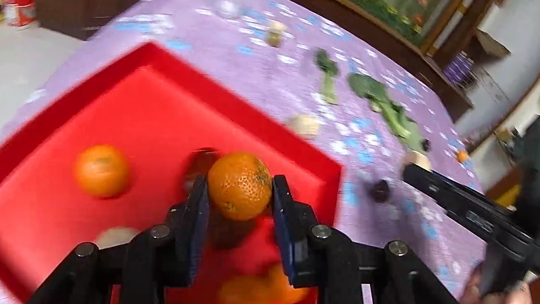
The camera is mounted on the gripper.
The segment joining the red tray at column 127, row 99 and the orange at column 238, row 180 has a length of 14.9 cm.
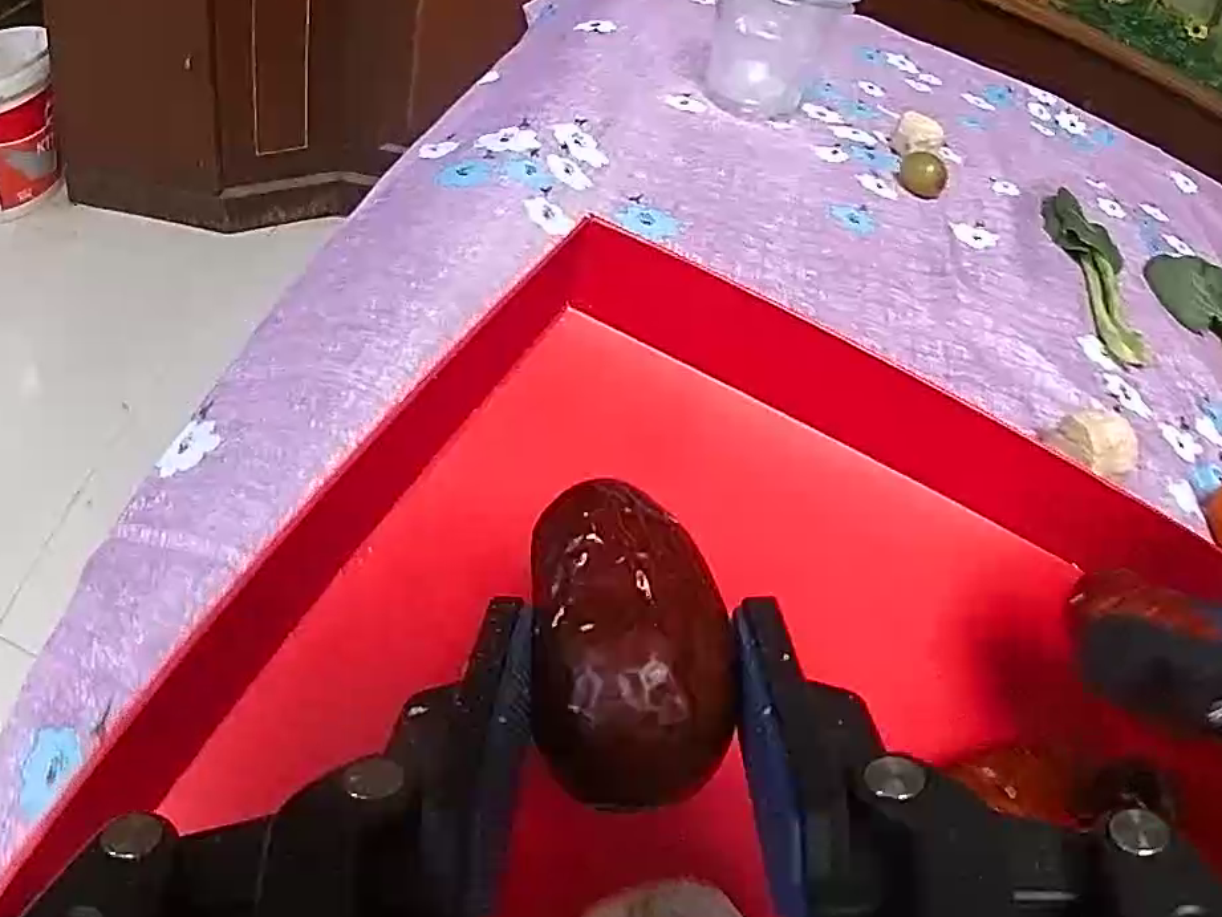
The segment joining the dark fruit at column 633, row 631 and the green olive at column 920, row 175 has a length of 35.2 cm.
